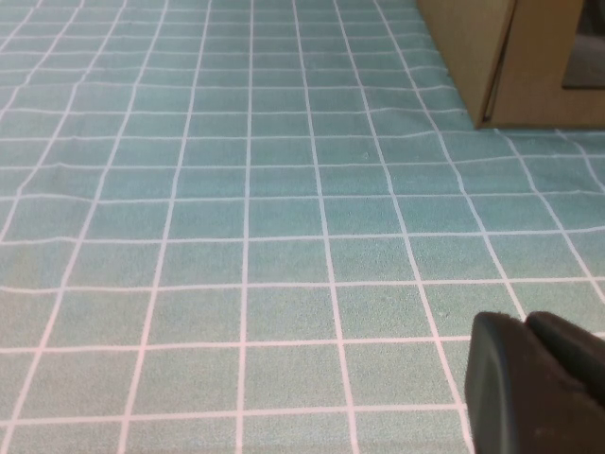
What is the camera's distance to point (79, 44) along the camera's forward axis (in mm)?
492

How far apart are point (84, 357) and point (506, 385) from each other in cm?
19.3

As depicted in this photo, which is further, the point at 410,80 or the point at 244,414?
the point at 410,80

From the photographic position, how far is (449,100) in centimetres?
40.4

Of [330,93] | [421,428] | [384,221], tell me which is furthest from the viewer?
[330,93]

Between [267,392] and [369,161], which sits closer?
[267,392]

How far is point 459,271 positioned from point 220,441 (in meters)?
0.135

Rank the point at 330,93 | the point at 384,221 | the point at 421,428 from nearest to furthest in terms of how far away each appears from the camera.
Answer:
the point at 421,428 < the point at 384,221 < the point at 330,93

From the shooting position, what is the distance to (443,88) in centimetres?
41.9

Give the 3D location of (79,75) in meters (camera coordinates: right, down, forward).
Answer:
(-0.172, -0.121, 0.445)

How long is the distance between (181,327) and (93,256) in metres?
0.069

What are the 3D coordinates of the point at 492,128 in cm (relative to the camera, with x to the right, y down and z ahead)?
(12.2, -6.8, 37.5)

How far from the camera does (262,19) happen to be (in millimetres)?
529

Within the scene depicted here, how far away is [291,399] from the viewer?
0.720ft

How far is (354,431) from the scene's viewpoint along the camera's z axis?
0.209 meters

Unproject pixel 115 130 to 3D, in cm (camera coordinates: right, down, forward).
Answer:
(-12.3, -6.6, 37.8)

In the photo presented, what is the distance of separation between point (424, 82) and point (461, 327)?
0.235 meters

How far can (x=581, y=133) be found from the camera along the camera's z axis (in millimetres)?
369

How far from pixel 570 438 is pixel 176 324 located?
0.643 feet

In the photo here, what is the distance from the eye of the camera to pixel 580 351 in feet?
0.323

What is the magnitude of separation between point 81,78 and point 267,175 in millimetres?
200

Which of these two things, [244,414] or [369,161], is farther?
[369,161]

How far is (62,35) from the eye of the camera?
0.510 m
